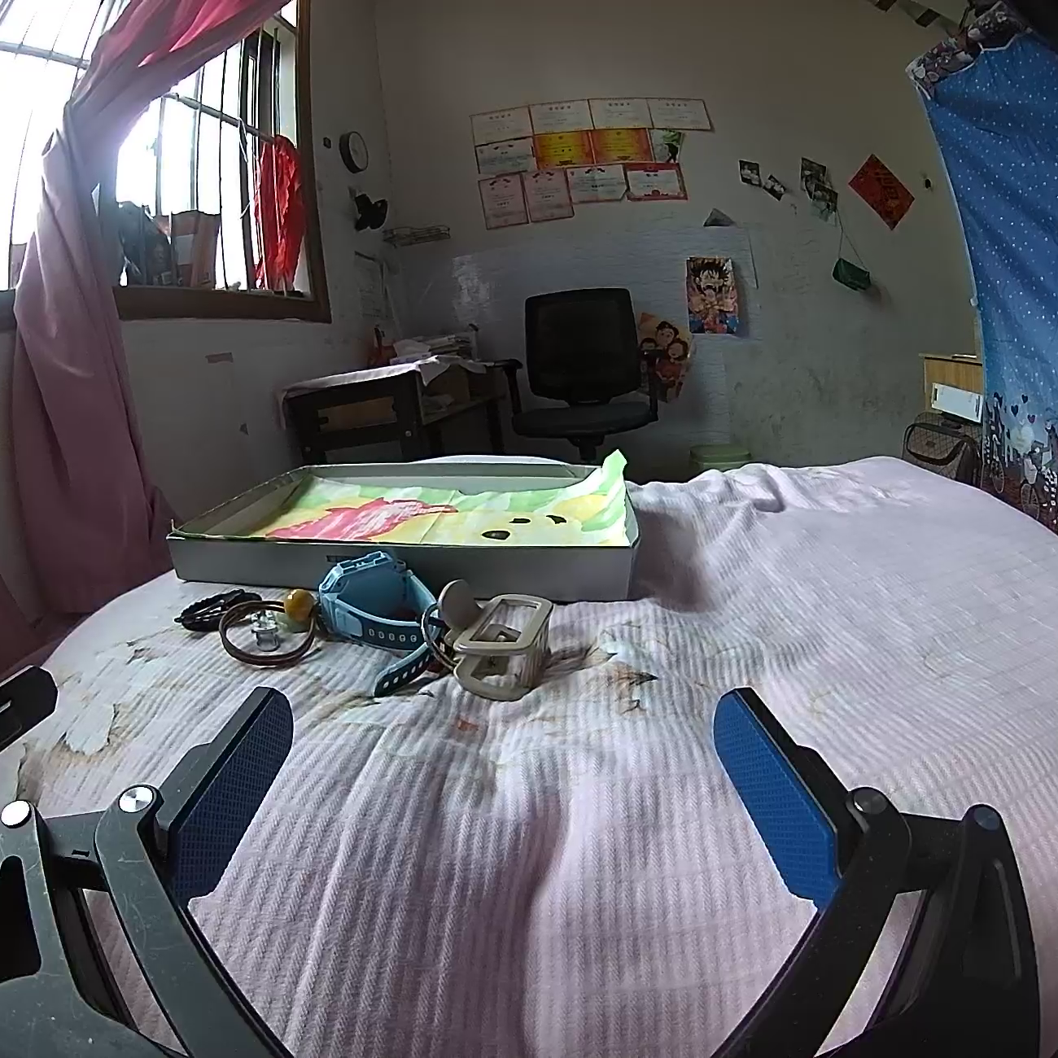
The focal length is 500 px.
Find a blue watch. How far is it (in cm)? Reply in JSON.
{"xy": [374, 585], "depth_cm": 28.0}
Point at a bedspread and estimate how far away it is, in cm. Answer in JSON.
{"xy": [551, 872], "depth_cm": 12.9}
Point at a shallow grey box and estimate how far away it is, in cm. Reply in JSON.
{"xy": [212, 548], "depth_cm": 32.1}
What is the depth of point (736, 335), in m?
1.956
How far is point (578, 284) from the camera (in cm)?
201.4
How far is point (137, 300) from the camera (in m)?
0.706
